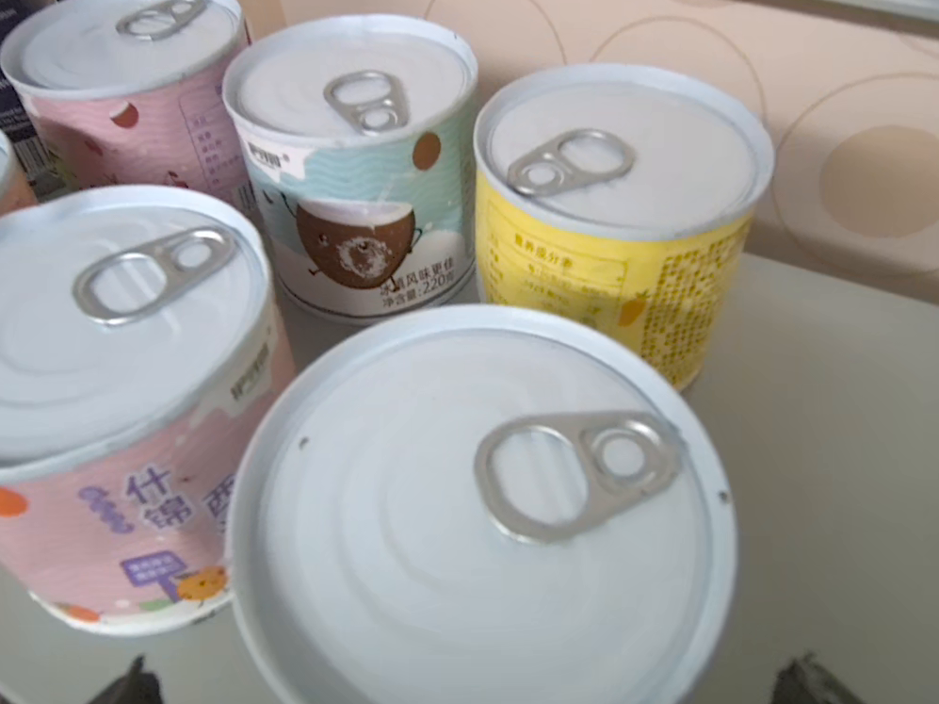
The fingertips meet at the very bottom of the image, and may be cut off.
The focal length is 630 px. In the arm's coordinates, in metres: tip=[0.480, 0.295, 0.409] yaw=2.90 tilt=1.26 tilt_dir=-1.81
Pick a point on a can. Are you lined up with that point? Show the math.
Can: at (477, 564)
Spot straight below the gripper: (463, 699)
Gap right in the picture: about 0.002 m
Gap up in the picture: about 0.011 m
Picture right, in the arm's axes = (cos(yaw), sin(yaw)) = (cos(2.90), sin(2.90)) = (-0.971, 0.239)
Picture up, in the arm's axes = (-sin(yaw), cos(yaw)) = (-0.239, -0.971)
Move = gap right * picture right + gap up * picture up = 0.002 * (-0.971, 0.239) + 0.011 * (-0.239, -0.971) = (-0.005, -0.010) m
New position = tip + move = (0.480, 0.295) + (-0.005, -0.010) = (0.475, 0.285) m
Distance to move = sqrt((-0.005)^2 + (-0.010)^2) = 0.011 m
Lined up (within 0.02 m)? 0.011 < 0.02, so yes
